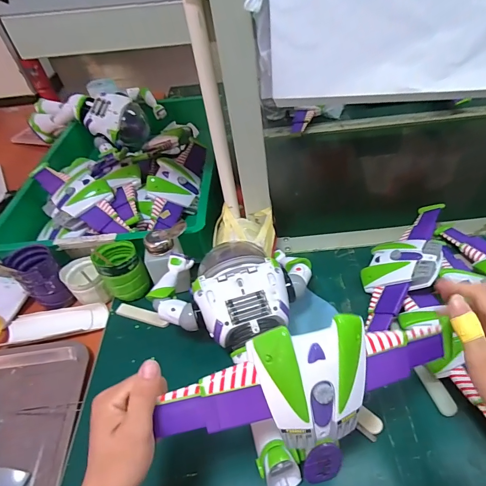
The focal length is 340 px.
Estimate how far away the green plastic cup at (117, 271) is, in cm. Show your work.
Endpoints: (108, 243), (136, 300)
True span ≈ 10.0 cm
Apparent span = √((136 − 108)² + (300 − 243)²) = 64 px
Distance = focal length × true span / apparent span = 340 × 10.0 / 64 = 53.1 cm
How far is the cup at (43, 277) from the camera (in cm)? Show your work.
Endpoints: (20, 248), (69, 306)
True span ≈ 11.9 cm
Apparent span = √((69 − 20)² + (306 − 248)²) = 76 px
Distance = focal length × true span / apparent span = 340 × 11.9 / 76 = 53.2 cm
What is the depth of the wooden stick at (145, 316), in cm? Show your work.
Endpoints: (116, 309), (168, 324)
True span ≈ 8.3 cm
Apparent span = √((168 − 116)² + (324 − 309)²) = 54 px
Distance = focal length × true span / apparent span = 340 × 8.3 / 54 = 52.3 cm
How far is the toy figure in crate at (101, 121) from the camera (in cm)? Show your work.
Endpoints: (28, 120), (166, 116)
True span ≈ 34.2 cm
Apparent span = √((166 − 28)² + (120 − 116)²) = 138 px
Distance = focal length × true span / apparent span = 340 × 34.2 / 138 = 84.3 cm
